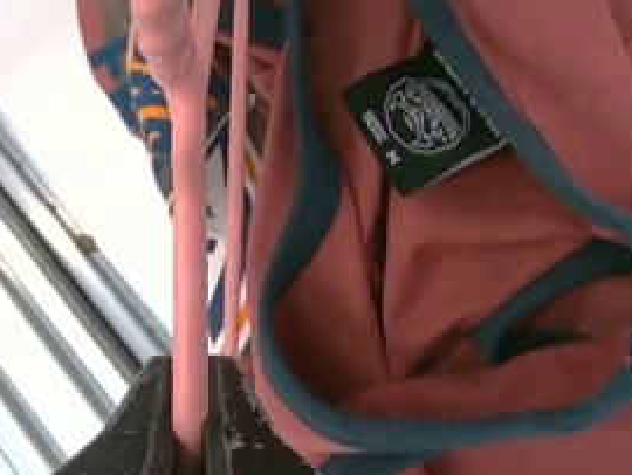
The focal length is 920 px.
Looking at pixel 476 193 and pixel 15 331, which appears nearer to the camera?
pixel 476 193

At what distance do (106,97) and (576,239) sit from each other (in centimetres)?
20.8

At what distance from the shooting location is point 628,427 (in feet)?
0.957

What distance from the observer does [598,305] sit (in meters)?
0.268

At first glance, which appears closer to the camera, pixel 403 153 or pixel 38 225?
pixel 403 153

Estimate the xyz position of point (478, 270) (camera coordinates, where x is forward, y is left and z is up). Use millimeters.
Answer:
(272, -46, -10)

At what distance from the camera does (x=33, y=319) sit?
376 millimetres

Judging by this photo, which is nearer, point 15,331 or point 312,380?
point 312,380

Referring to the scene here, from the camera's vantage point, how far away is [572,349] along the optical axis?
257 millimetres

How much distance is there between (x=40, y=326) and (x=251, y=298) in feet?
0.456

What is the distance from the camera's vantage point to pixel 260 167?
0.290 meters

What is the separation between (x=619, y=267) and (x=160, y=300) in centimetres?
17.9

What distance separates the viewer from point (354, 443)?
0.826 feet

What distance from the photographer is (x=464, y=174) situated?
0.903 ft

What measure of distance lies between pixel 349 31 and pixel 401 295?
0.087 meters

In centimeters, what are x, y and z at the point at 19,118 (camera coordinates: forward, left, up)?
(39.4, 13.0, 5.3)

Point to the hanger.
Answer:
(190, 221)

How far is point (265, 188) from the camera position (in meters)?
0.285
